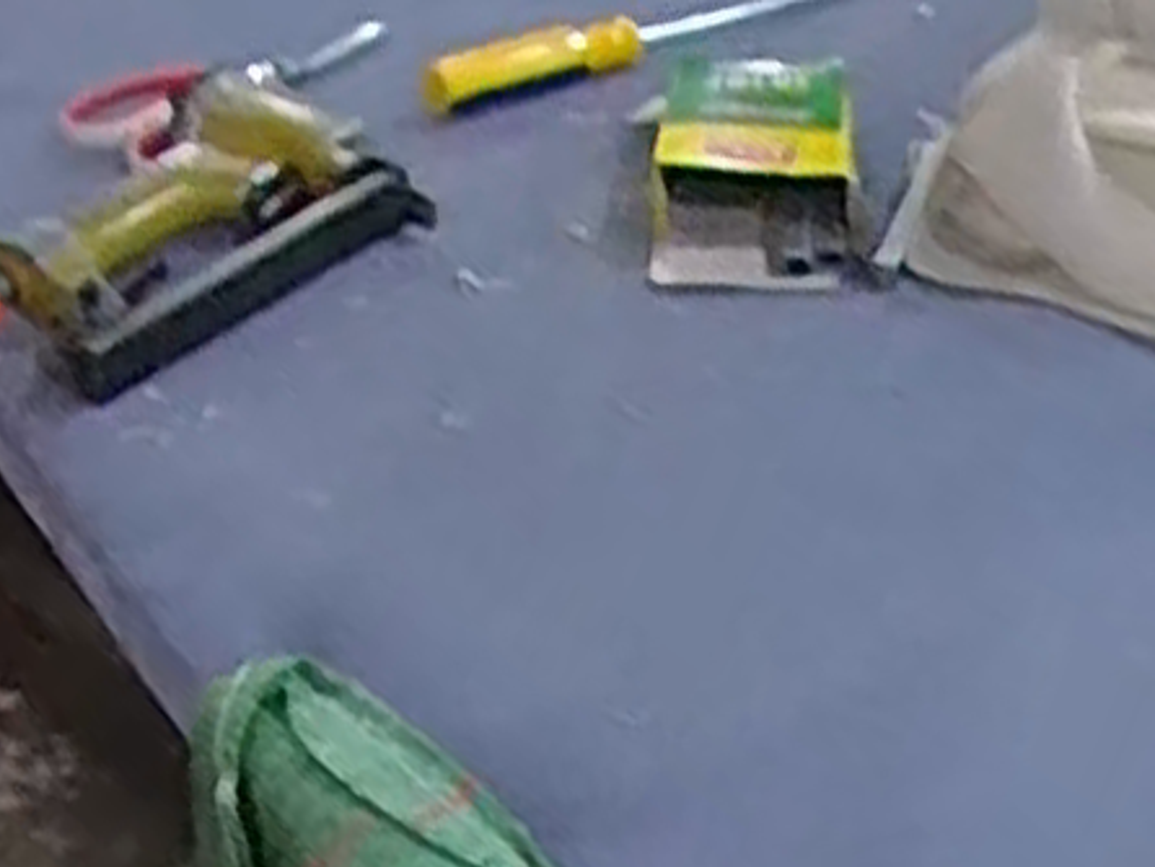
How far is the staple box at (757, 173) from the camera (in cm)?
79.9
